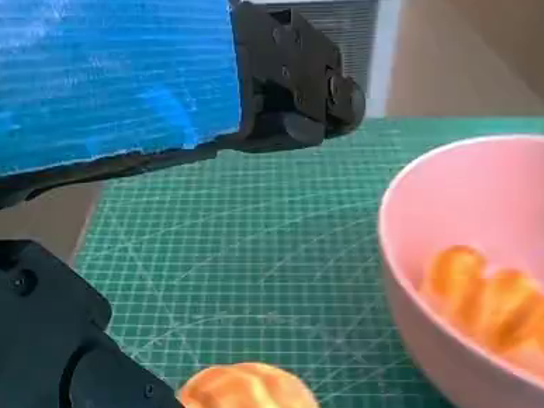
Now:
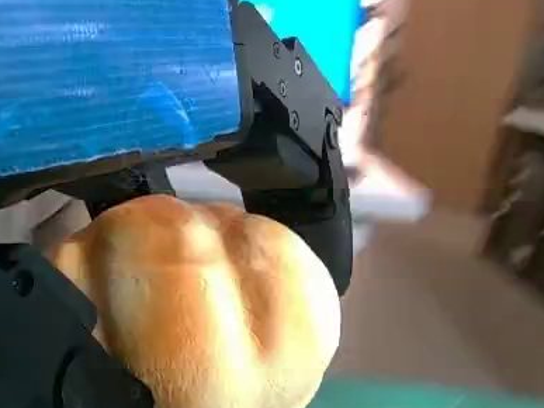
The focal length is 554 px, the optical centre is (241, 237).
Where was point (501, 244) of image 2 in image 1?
out of view
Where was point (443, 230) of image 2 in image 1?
out of view
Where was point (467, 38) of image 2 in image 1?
out of view
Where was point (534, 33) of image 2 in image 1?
out of view
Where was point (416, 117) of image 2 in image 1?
out of view
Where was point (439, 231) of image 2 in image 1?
out of view
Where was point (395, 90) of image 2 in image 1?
out of view
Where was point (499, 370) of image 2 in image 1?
out of view
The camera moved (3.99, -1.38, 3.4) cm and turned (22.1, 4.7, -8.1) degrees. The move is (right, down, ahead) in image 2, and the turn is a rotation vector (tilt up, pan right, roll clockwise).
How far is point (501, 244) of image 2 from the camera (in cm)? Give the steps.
In image 1: out of view, so can't triangulate
Depth ≈ 280.7 cm
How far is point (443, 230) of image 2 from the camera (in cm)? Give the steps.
In image 1: out of view, so can't triangulate
Depth ≈ 321.2 cm
